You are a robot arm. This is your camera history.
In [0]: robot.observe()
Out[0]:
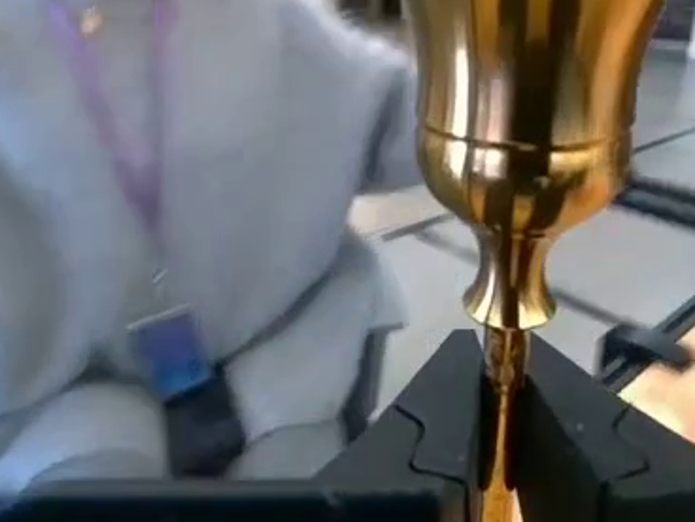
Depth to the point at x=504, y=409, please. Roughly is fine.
Depth: 9 centimetres.
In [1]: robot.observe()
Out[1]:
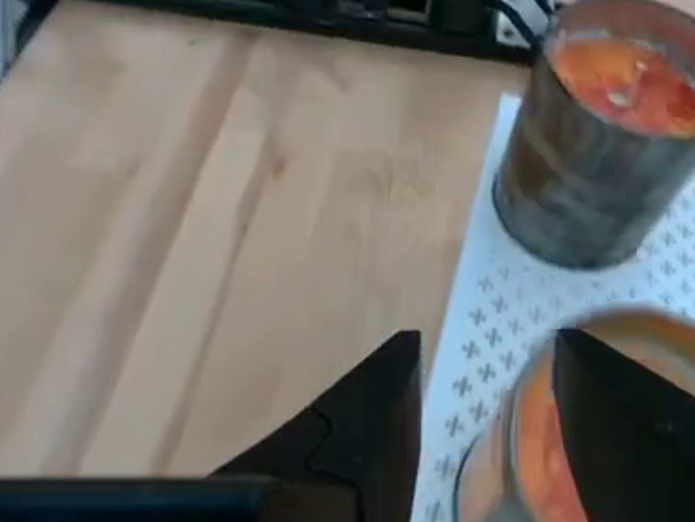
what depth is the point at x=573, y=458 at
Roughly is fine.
The depth is 9 centimetres.
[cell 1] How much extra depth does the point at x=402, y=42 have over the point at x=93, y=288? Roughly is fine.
12 centimetres, approximately.
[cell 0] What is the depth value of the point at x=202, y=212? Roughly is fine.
The point at x=202, y=212 sits about 59 centimetres away.
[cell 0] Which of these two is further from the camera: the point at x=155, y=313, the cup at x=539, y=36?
The point at x=155, y=313 lies farther out.
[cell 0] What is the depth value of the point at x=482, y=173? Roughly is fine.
Estimated at 7 centimetres.
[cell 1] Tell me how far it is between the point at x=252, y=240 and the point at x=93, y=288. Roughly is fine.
~11 centimetres
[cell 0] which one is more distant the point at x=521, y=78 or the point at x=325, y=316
It would be the point at x=325, y=316.
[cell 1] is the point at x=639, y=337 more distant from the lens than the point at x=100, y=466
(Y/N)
N.
